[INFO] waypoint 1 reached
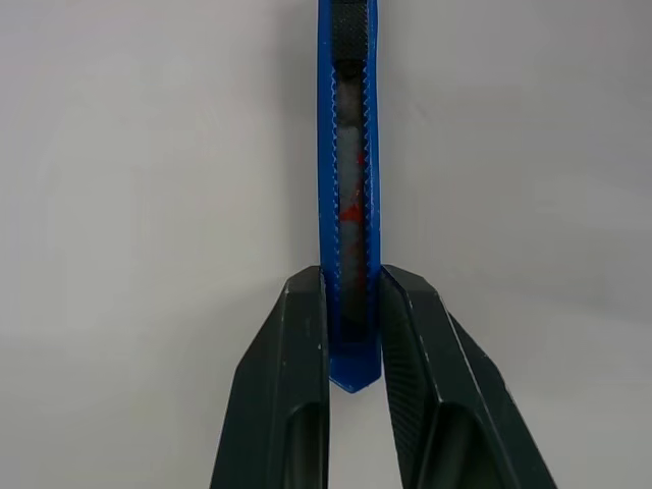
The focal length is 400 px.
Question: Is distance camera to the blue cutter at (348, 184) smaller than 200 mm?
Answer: Yes

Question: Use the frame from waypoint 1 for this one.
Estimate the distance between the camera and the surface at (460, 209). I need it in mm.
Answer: 99

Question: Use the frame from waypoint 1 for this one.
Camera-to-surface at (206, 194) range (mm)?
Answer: 107

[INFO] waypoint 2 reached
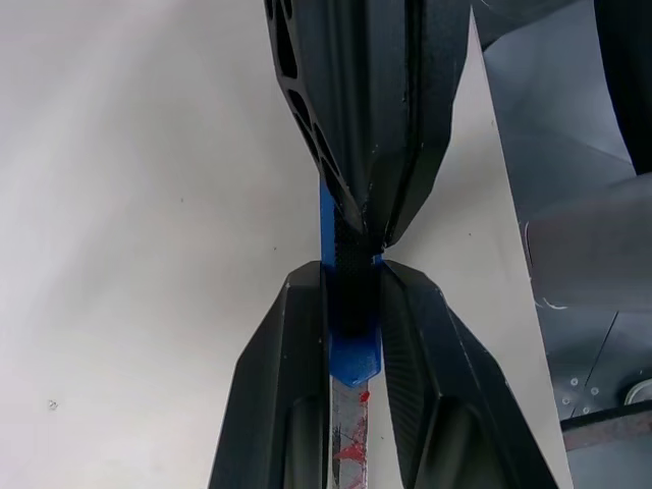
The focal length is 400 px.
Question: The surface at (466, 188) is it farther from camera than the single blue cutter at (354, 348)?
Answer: Yes

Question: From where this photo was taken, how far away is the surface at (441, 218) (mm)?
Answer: 119

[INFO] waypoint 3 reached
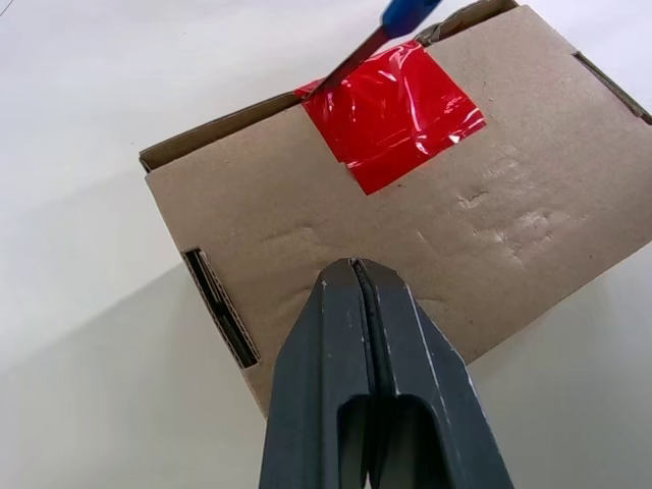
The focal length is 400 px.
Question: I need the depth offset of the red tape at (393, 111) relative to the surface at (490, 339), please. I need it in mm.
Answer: 23

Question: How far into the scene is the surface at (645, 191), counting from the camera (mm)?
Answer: 110

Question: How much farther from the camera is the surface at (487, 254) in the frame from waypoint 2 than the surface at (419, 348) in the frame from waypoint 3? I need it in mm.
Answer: 55

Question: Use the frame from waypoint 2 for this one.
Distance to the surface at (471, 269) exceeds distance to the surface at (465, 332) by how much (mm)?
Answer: 49

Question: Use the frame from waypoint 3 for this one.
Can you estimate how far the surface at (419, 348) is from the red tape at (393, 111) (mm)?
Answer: 78

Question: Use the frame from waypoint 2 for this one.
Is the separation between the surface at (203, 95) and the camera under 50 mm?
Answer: No

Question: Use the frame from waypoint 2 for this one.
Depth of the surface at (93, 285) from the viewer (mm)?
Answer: 116

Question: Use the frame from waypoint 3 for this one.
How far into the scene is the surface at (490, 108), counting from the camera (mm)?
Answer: 119

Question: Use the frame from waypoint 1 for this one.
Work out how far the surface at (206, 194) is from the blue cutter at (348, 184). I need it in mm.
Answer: 39

